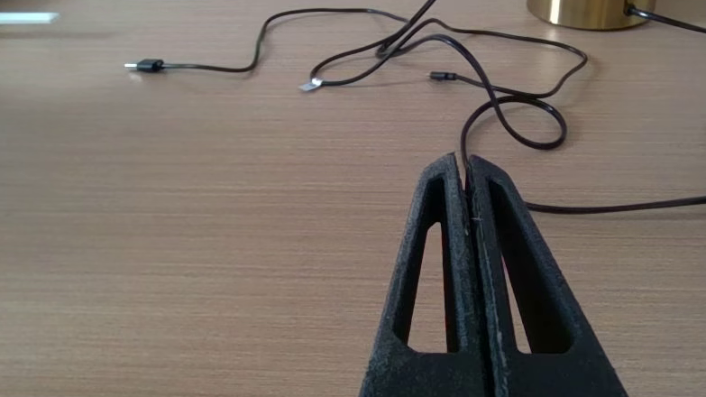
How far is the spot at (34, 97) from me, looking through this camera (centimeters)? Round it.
Roughly 52 centimeters from the viewpoint.
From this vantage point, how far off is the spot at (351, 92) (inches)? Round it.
Close to 20 inches.
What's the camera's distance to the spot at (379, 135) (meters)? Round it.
It's 0.45 meters away.
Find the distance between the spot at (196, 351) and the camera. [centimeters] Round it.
About 31 centimeters from the camera.
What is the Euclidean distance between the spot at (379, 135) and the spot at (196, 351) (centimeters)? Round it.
22 centimeters
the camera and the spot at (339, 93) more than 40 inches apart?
nope
